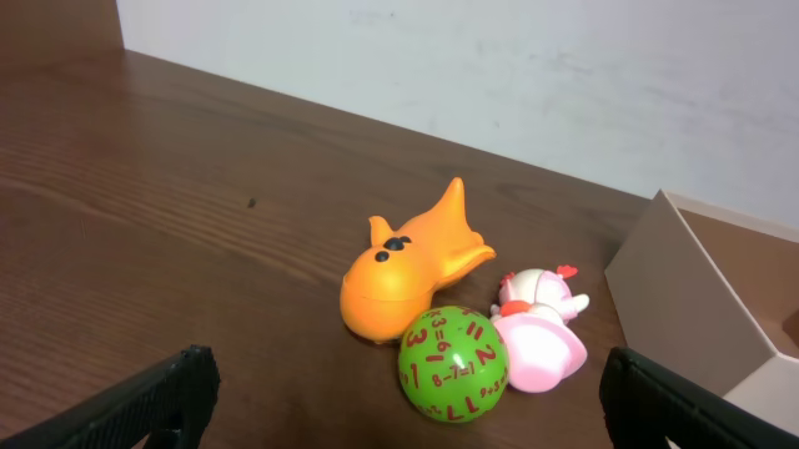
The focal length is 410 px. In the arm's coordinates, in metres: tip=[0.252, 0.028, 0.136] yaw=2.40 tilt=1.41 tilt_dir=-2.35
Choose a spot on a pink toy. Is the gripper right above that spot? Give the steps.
Pink toy: at (538, 331)
Spot straight below the gripper: below the picture
Gap right in the picture ≈ 0.110 m
Gap up in the picture ≈ 0.110 m
Picture right, in the arm's axes = (cos(yaw), sin(yaw)) = (cos(2.40), sin(2.40)) = (-0.737, 0.675)
Picture up, in the arm's axes = (-sin(yaw), cos(yaw)) = (-0.675, -0.737)
Move = gap right × picture right + gap up × picture up = 0.110 × (-0.737, 0.675) + 0.110 × (-0.675, -0.737) = (-0.155, -0.007) m
New position = tip + move = (0.252, 0.028) + (-0.155, -0.007) = (0.097, 0.021) m
Length of the move = √((-0.155)² + (-0.007)²) = 0.155 m
Lined up (within 0.02 m)? 0.155 ≥ 0.02, so no
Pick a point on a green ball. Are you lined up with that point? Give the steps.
Green ball: at (452, 366)
Spot straight below the gripper: below the picture
Gap right in the picture ≈ 0.049 m
Gap up in the picture ≈ 0.072 m
Picture right, in the arm's axes = (cos(yaw), sin(yaw)) = (cos(2.40), sin(2.40)) = (-0.737, 0.675)
Picture up, in the arm's axes = (-sin(yaw), cos(yaw)) = (-0.675, -0.737)
Move = gap right × picture right + gap up × picture up = 0.049 × (-0.737, 0.675) + 0.072 × (-0.675, -0.737) = (-0.085, -0.020) m
New position = tip + move = (0.252, 0.028) + (-0.085, -0.020) = (0.167, 0.008) m
Length of the move = √((-0.085)² + (-0.020)²) = 0.087 m
Lined up (within 0.02 m)? 0.087 ≥ 0.02, so no
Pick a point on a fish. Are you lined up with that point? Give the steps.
Fish: at (406, 261)
Spot straight below the gripper: below the picture
Gap right in the picture ≈ 0.022 m
Gap up in the picture ≈ 0.136 m
Picture right, in the arm's axes = (cos(yaw), sin(yaw)) = (cos(2.40), sin(2.40)) = (-0.737, 0.675)
Picture up, in the arm's axes = (-sin(yaw), cos(yaw)) = (-0.675, -0.737)
Move = gap right × picture right + gap up × picture up = 0.022 × (-0.737, 0.675) + 0.136 × (-0.675, -0.737) = (-0.108, -0.085) m
New position = tip + move = (0.252, 0.028) + (-0.108, -0.085) = (0.144, -0.057) m
Length of the move = √((-0.108)² + (-0.085)²) = 0.137 m
Lined up (within 0.02 m)? 0.137 ≥ 0.02, so no
